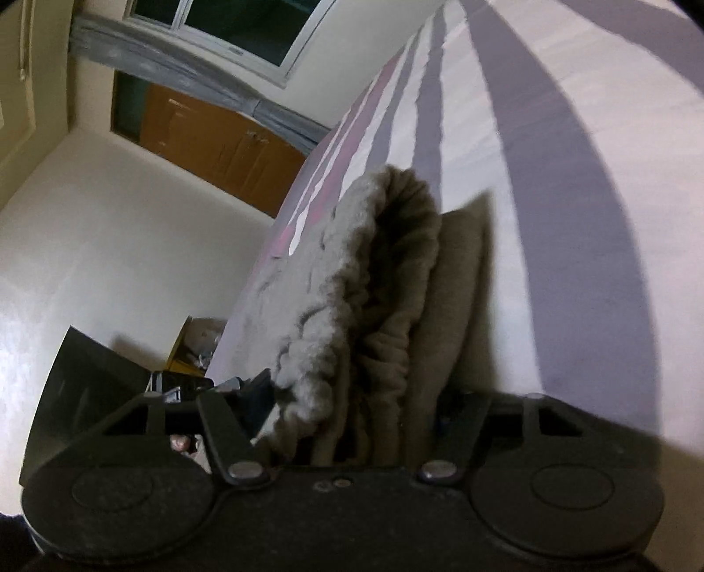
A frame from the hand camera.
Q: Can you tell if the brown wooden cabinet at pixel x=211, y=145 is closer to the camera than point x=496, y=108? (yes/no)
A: No.
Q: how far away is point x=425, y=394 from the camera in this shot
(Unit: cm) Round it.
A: Somewhere near 10 centimetres.
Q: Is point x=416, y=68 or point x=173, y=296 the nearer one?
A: Point x=416, y=68.
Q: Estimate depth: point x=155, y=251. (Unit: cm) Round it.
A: It's about 212 centimetres away.
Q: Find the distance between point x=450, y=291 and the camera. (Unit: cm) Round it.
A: 12 centimetres.
